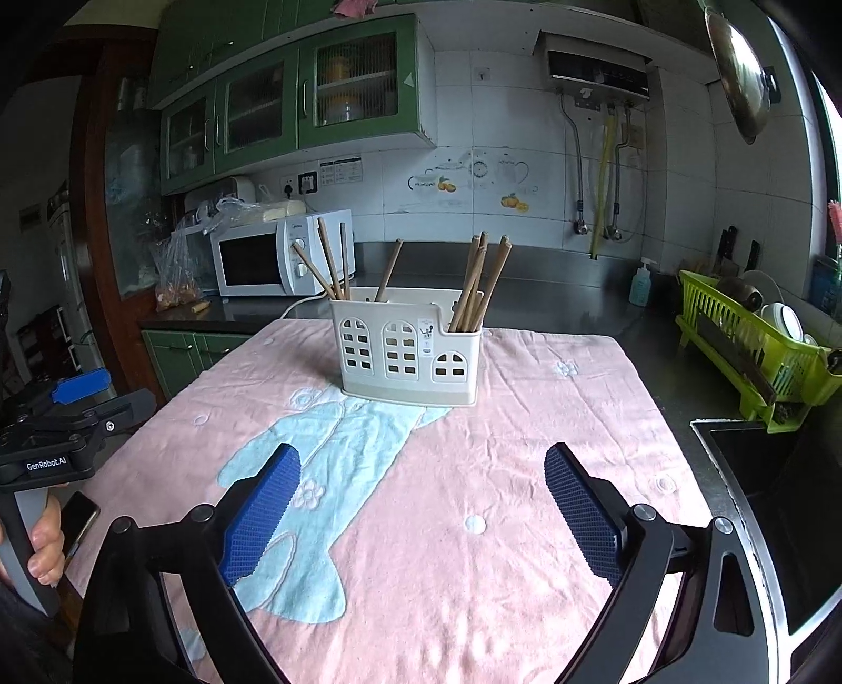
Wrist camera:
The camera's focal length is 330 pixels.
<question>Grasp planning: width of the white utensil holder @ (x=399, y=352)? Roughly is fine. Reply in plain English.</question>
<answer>My estimate is 7 inches.</answer>
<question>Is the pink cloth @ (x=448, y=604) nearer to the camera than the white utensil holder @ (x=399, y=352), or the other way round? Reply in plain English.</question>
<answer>The pink cloth.</answer>
